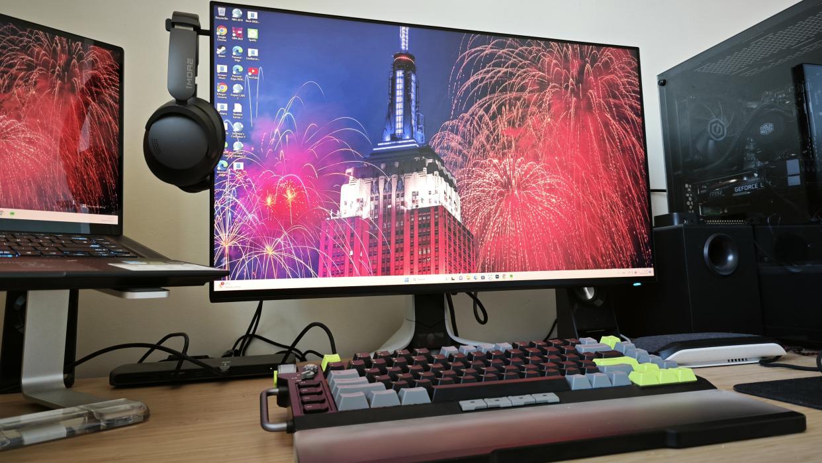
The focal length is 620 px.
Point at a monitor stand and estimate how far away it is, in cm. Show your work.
Location: (423, 324)
Endpoints: (389, 351), (445, 302)
Apparent size = √((445 − 389)² + (351 − 302)²) = 74 px
Physical size ≈ 10.8 cm
Distance from the camera = focal length × physical size ÷ apparent size = 620 × 10.8 ÷ 74 = 90.5 cm
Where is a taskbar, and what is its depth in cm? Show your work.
Location: (424, 280)
Endpoints: (214, 287), (651, 271)
Apparent size = √((651 − 214)² + (287 − 271)²) = 437 px
Physical size ≈ 59.1 cm
Distance from the camera = focal length × physical size ÷ apparent size = 620 × 59.1 ÷ 437 = 83.8 cm
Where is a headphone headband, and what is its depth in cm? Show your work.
Location: (182, 55)
Endpoints: (182, 102), (183, 13)
Apparent size = √((183 − 182)² + (102 − 13)²) = 89 px
Physical size ≈ 9.8 cm
Distance from the camera = focal length × physical size ÷ apparent size = 620 × 9.8 ÷ 89 = 68.3 cm
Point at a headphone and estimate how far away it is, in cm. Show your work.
Location: (184, 116)
Endpoints: (184, 13), (184, 191)
Apparent size = 191 − 13 = 178 px
Physical size ≈ 19.1 cm
Distance from the camera = focal length × physical size ÷ apparent size = 620 × 19.1 ÷ 178 = 66.5 cm
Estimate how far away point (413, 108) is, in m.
0.87
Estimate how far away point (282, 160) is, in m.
0.81
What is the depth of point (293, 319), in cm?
100.4
